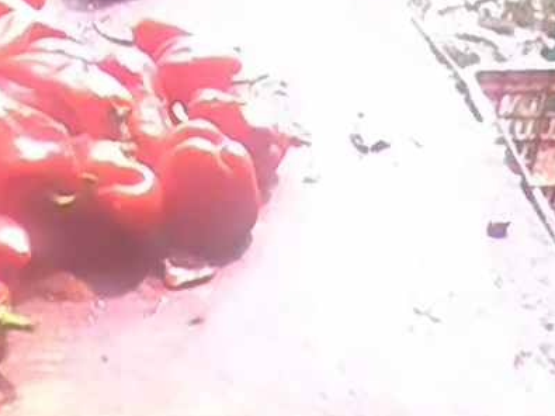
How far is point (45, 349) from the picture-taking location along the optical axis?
0.672 m

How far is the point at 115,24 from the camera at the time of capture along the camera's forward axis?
1.134 meters

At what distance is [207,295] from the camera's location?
2.416 feet

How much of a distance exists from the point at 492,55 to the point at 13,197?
5.494 feet

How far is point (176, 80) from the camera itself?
91.1 cm

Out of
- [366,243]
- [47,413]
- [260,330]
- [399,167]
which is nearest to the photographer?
[47,413]

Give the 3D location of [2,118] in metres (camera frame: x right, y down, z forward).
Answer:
(-0.216, -0.070, 0.712)

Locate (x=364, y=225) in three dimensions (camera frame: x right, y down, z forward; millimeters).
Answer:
(77, 16, 828)

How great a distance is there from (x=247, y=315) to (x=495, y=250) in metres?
0.223

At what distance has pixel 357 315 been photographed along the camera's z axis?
28.25 inches

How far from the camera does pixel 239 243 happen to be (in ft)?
2.555

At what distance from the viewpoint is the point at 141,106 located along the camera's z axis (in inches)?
32.35

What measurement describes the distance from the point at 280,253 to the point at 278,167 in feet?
0.401

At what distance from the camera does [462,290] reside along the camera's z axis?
0.736 metres

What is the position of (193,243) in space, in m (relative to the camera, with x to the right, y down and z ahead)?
(-0.069, 0.029, 0.753)

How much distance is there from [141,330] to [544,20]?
1.737 meters

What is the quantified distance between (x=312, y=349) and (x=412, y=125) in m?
0.356

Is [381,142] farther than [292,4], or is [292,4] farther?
[292,4]

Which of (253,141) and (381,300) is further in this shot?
(253,141)

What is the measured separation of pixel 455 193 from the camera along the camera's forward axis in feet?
2.846

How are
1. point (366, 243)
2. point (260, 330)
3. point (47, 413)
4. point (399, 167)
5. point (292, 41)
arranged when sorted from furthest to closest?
point (292, 41)
point (399, 167)
point (366, 243)
point (260, 330)
point (47, 413)

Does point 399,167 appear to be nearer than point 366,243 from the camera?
No

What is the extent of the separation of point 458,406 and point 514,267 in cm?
17.2
